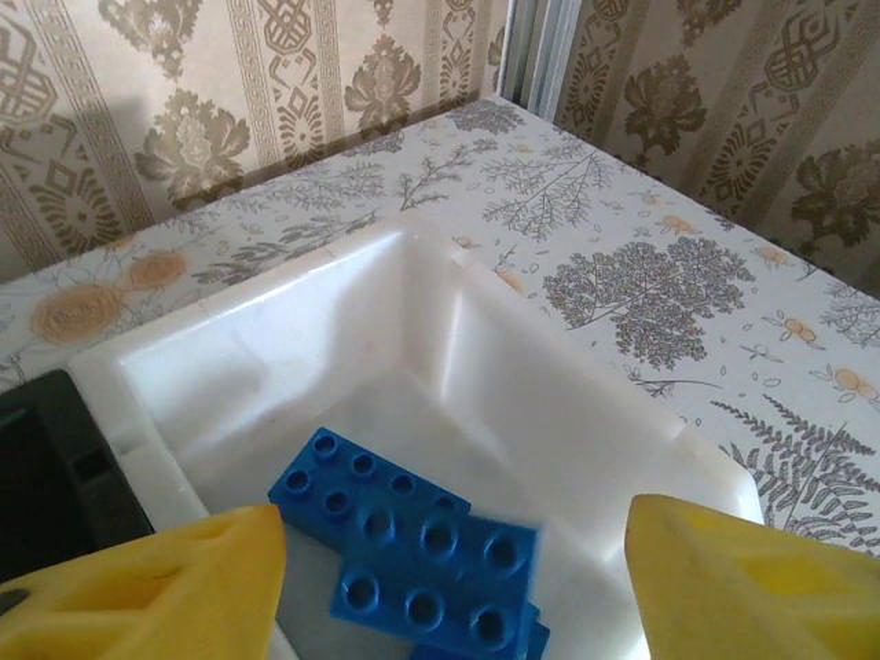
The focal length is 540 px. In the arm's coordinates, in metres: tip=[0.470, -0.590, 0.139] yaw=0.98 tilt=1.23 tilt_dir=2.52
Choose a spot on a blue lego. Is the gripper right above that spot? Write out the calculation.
Blue lego: pixel (319, 494)
Spot straight below the gripper: (431, 641)
Offset right in the picture ~ -0.038 m
Offset up in the picture ~ 0.046 m
Picture right, in the arm's axes = (cos(yaw), sin(yaw)) = (cos(0.98), sin(0.98)) = (0.557, 0.830)
Picture up, in the arm's axes = (-sin(yaw), cos(yaw)) = (-0.830, 0.557)
Move = offset right * picture right + offset up * picture up = -0.038 * (0.557, 0.830) + 0.046 * (-0.830, 0.557) = (-0.059, -0.006) m
Goal = tip + move = (0.470, -0.590) + (-0.059, -0.006) = (0.411, -0.596) m
Distance to move = sqrt((-0.059)**2 + (-0.006)**2) = 0.059 m
Lined up (within 0.02 m)? 0.059 >= 0.02, so no
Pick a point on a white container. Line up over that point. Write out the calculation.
White container: pixel (387, 340)
Spot straight below the gripper: (431, 641)
Offset right in the picture ~ -0.021 m
Offset up in the picture ~ 0.114 m
Picture right, in the arm's axes = (cos(yaw), sin(yaw)) = (cos(0.98), sin(0.98)) = (0.557, 0.830)
Picture up, in the arm's axes = (-sin(yaw), cos(yaw)) = (-0.830, 0.557)
Move = offset right * picture right + offset up * picture up = -0.021 * (0.557, 0.830) + 0.114 * (-0.830, 0.557) = (-0.106, 0.046) m
Goal = tip + move = (0.470, -0.590) + (-0.106, 0.046) = (0.364, -0.544) m
Distance to move = sqrt((-0.106)**2 + 0.046**2) = 0.116 m
Already lined up (within 0.02 m)? 0.116 >= 0.02, so no
